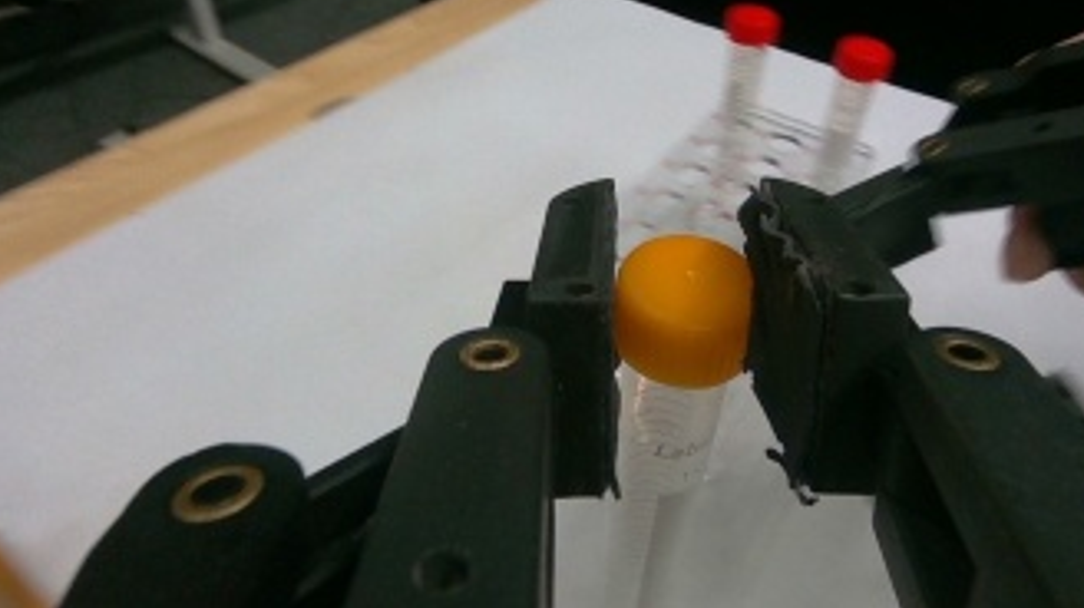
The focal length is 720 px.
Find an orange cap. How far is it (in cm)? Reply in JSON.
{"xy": [682, 295], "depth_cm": 8.6}
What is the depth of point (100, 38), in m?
1.724
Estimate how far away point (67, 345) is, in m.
0.308
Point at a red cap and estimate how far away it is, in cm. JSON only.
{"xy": [864, 57], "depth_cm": 29.3}
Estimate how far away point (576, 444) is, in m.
0.080
